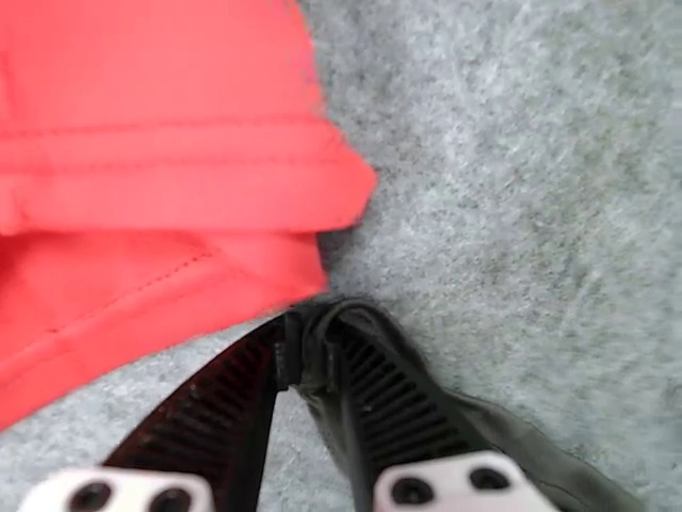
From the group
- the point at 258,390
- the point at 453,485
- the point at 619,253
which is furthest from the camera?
the point at 619,253

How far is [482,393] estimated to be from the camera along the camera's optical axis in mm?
133

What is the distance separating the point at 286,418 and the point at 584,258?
8.8 centimetres

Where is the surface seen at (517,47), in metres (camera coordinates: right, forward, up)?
(0.041, 0.105, 0.044)

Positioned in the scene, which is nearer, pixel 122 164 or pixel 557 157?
pixel 122 164

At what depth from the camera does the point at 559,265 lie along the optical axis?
12.2 cm

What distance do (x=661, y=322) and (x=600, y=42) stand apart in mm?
74

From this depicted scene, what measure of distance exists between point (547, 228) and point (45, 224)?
0.107 meters

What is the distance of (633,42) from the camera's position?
10.6 cm

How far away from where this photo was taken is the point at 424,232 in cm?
11.8

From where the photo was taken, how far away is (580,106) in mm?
110

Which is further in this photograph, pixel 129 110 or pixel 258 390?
pixel 258 390

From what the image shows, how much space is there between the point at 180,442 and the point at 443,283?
0.071 metres

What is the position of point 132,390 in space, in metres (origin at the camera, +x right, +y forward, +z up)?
(-0.051, 0.128, -0.037)

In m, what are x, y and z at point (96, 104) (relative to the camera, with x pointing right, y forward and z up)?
(-0.036, 0.076, 0.023)

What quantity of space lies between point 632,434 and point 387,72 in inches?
4.86

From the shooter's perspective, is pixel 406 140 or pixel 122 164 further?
pixel 406 140

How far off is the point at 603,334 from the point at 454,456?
0.072 metres

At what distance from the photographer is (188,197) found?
77 mm

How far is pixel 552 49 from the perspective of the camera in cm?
10.6

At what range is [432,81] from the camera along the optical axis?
0.107 metres

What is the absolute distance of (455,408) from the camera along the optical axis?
0.298 feet

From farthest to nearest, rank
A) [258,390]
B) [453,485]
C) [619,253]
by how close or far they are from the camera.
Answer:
[619,253] > [258,390] > [453,485]
